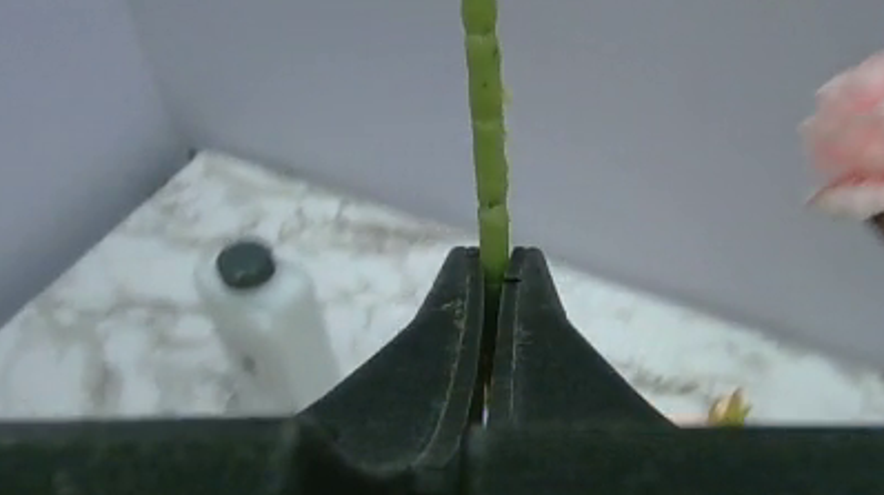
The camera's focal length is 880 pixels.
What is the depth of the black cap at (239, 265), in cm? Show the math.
Actual span ~ 3.6 cm
Edges: (216, 265), (274, 265)
Span in the image = 274 - 216 = 58 px
Depth = focal length * actual span / span in the image = 880 * 3.6 / 58 = 54.6 cm
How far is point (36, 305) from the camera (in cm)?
76.2
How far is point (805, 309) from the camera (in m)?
0.68
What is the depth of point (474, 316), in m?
0.11
